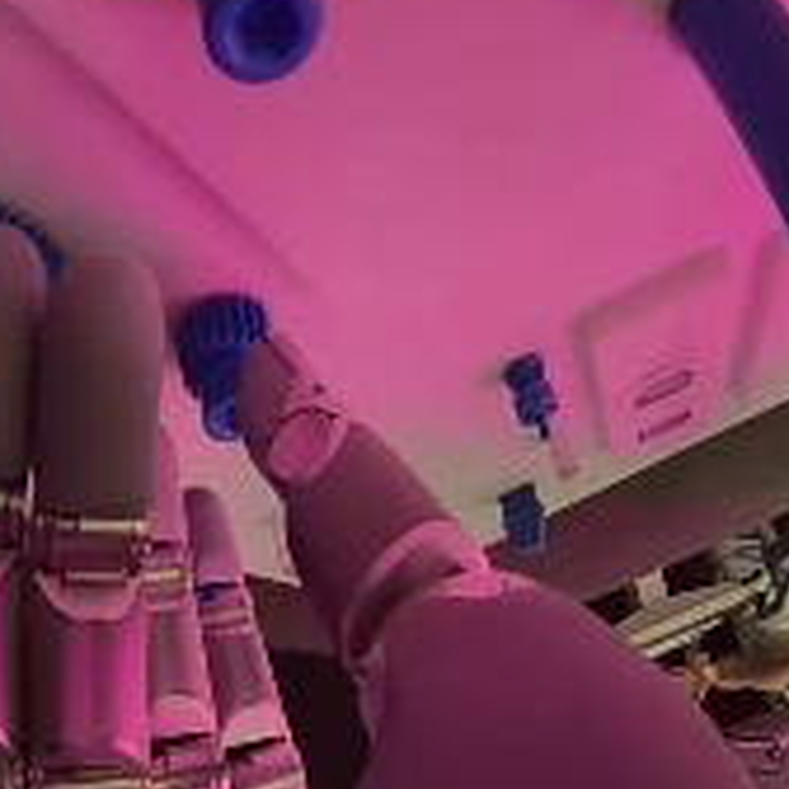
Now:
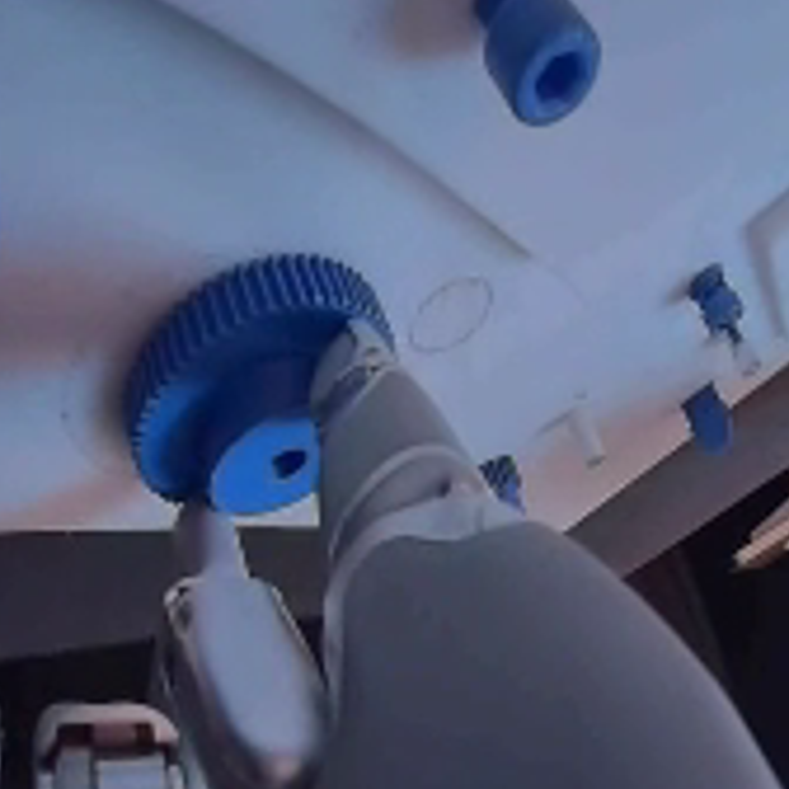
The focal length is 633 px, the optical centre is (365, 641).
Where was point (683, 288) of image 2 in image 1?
[498, 371]
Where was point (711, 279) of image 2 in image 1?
[528, 368]
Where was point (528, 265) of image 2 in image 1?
[309, 294]
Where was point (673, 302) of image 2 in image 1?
[487, 384]
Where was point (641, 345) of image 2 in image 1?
[446, 420]
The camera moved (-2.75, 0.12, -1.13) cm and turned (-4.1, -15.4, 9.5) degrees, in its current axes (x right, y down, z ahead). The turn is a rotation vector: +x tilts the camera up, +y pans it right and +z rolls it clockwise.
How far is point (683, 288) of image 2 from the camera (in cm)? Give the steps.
Match in image 1: (498, 371)
Lens distortion: too large to triangulate
Depth ≈ 17.8 cm
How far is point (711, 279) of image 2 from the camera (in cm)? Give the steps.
Match in image 1: (528, 368)
Lens distortion: too large to triangulate
Depth ≈ 17.1 cm
